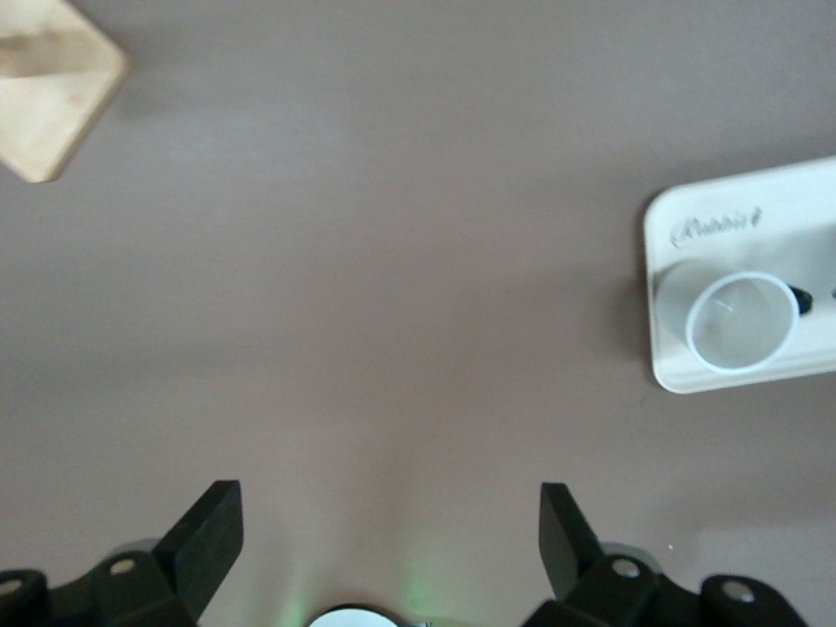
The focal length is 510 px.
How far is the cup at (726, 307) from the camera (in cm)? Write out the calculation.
Actual size ≈ 9.6 cm
Edges: (715, 371), (734, 268)
Size in pixels = sqrt((734 - 715)^2 + (371 - 268)^2) = 105 px
Depth = focal length * actual size / size in pixels = 510 * 9.6 / 105 = 46.6 cm
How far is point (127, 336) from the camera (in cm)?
56.1
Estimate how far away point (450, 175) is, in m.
0.498
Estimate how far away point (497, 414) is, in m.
0.577
